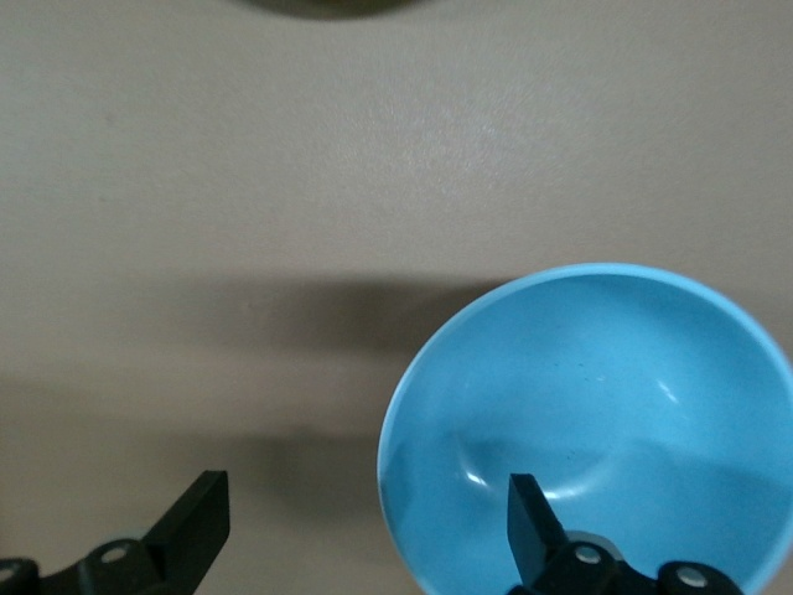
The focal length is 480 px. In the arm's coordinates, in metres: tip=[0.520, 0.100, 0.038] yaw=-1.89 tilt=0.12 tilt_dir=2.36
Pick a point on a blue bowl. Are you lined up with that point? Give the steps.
Blue bowl: at (617, 383)
Going straight down, the gripper lands at: (381, 427)
Gap right in the image ≈ 0.094 m
Gap up in the image ≈ 0.024 m
Image right, in the arm's axes = (cos(yaw), sin(yaw)) = (cos(-1.89), sin(-1.89)) = (-0.314, -0.949)
Image up, in the arm's axes = (-sin(yaw), cos(yaw)) = (0.949, -0.314)
Move = gap right * image right + gap up * image up = 0.094 * (-0.314, -0.949) + 0.024 * (0.949, -0.314) = (-0.007, -0.097) m
New position = tip + move = (0.520, 0.100) + (-0.007, -0.097) = (0.513, 0.003) m
Length of the move = sqrt((-0.007)^2 + (-0.097)^2) = 0.097 m
Lined up (within 0.02 m)? 0.097 >= 0.02, so no
